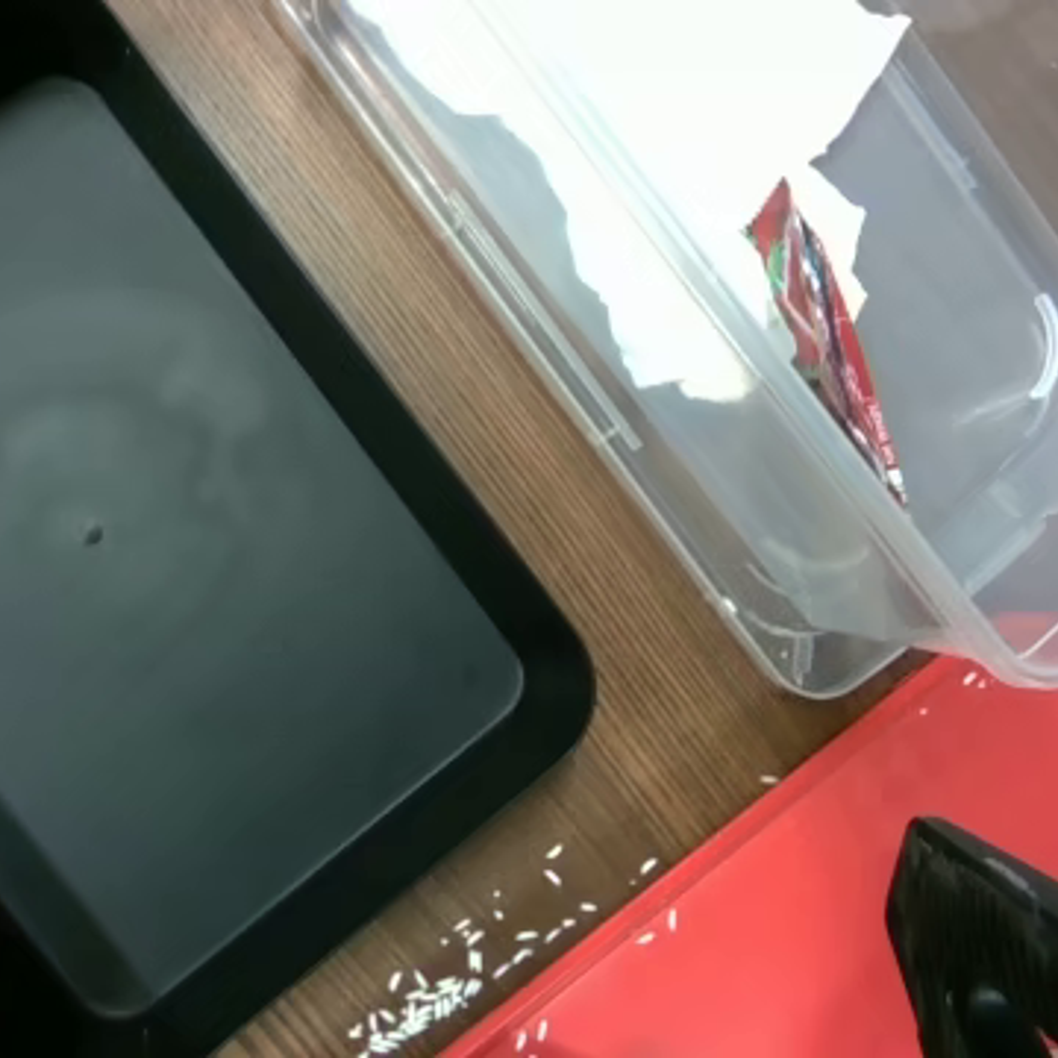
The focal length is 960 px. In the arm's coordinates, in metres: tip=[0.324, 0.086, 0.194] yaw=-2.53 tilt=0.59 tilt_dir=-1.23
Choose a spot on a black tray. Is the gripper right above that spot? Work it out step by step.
Black tray: at (236, 680)
Where the gripper would land: (313, 709)
Gap right in the picture ≈ -0.024 m
Gap up in the picture ≈ 0.008 m
Picture right, in the arm's axes = (cos(yaw), sin(yaw)) = (cos(-2.53), sin(-2.53)) = (-0.819, -0.574)
Picture up, in the arm's axes = (-sin(yaw), cos(yaw)) = (0.574, -0.819)
Move = gap right · picture right + gap up · picture up = -0.024 · (-0.819, -0.574) + 0.008 · (0.574, -0.819) = (0.024, 0.007) m
New position = tip + move = (0.324, 0.086) + (0.024, 0.007) = (0.348, 0.093) m
Length of the move = √(0.024² + 0.007²) = 0.025 m
Lined up (within 0.02 m)? 0.025 ≥ 0.02, so no
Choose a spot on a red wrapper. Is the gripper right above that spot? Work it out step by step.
Red wrapper: at (830, 354)
Where the gripper would land: (313, 709)
Gap right in the picture ≈ 0.140 m
Gap up in the picture ≈ 0.104 m
Picture right, in the arm's axes = (cos(yaw), sin(yaw)) = (cos(-2.53), sin(-2.53)) = (-0.819, -0.574)
Picture up, in the arm's axes = (-sin(yaw), cos(yaw)) = (0.574, -0.819)
Move = gap right · picture right + gap up · picture up = 0.140 · (-0.819, -0.574) + 0.104 · (0.574, -0.819) = (-0.055, -0.166) m
New position = tip + move = (0.324, 0.086) + (-0.055, -0.166) = (0.269, -0.080) m
Length of the move = √((-0.055)² + (-0.166)²) = 0.175 m
Lined up (within 0.02 m)? 0.175 ≥ 0.02, so no
